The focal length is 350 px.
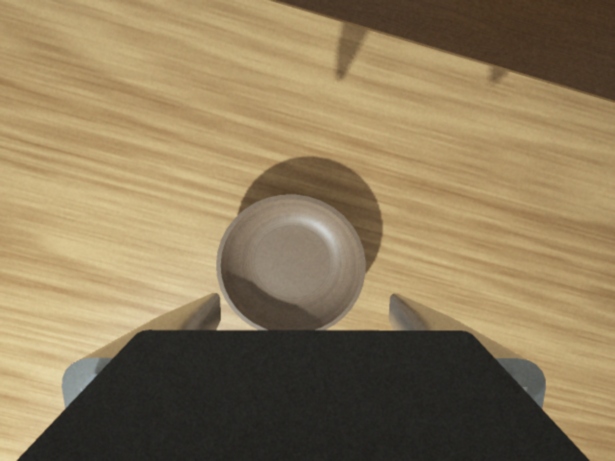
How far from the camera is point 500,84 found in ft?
0.730

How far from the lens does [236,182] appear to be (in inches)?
9.28

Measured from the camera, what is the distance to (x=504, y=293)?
251mm

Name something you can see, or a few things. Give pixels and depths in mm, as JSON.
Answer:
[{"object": "bowl", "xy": [290, 264], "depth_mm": 243}]

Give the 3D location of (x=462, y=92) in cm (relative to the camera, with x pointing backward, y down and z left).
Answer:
(-22.4, -8.8, -9.9)

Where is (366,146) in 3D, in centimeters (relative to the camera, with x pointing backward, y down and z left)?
(-23.1, -5.5, -3.9)

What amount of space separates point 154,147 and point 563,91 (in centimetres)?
26.7

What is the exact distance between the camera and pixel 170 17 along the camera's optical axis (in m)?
0.215

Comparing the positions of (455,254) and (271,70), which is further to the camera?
(455,254)

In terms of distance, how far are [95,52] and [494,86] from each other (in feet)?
0.829

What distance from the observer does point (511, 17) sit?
3.246 ft

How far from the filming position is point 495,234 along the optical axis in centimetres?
24.2

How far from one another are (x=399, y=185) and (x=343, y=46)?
0.095 meters

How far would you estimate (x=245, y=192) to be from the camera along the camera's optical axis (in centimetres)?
23.7

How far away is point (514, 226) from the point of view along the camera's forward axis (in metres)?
0.241

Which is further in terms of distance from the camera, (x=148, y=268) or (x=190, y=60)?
(x=148, y=268)

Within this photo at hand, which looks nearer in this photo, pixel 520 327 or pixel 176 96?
pixel 176 96

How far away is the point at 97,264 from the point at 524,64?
3.941 ft
